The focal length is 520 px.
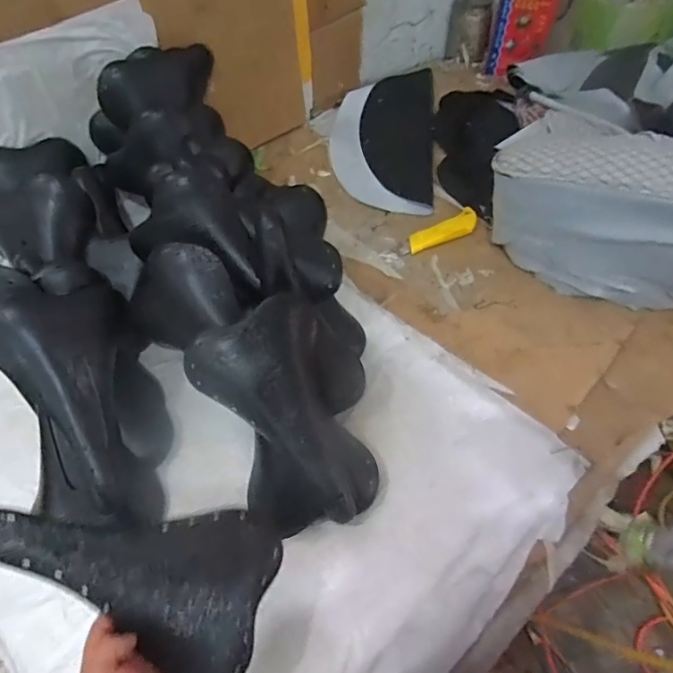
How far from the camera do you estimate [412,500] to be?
61.7cm

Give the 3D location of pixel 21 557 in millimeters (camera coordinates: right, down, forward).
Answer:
(-245, 171, 413)

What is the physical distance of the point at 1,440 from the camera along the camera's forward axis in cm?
68.8

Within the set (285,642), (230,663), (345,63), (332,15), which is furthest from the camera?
(345,63)

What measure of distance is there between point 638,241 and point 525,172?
17.3cm

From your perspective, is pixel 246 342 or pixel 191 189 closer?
pixel 246 342

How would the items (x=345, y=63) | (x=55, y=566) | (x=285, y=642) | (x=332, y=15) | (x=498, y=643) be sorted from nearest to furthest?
1. (x=55, y=566)
2. (x=285, y=642)
3. (x=498, y=643)
4. (x=332, y=15)
5. (x=345, y=63)

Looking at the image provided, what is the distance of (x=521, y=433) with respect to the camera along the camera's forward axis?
25.88 inches

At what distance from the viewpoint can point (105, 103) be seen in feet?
2.35

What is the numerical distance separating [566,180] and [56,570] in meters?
0.70

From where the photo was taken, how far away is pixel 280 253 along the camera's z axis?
62.0cm

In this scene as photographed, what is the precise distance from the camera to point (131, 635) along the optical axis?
1.466ft

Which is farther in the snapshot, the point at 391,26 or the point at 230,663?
the point at 391,26

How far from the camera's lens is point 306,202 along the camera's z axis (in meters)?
0.68

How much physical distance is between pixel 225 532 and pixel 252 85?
71.1cm

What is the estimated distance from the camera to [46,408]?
581 mm

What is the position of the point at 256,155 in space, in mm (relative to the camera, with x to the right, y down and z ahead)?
(-152, -344, 983)

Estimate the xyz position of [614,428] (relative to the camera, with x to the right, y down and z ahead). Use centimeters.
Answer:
(35.6, 11.7, 66.4)

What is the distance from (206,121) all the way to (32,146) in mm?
246

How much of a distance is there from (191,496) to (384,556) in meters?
0.24

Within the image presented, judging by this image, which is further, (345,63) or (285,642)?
(345,63)

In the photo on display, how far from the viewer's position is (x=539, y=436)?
652 millimetres

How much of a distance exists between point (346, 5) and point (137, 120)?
0.46 m
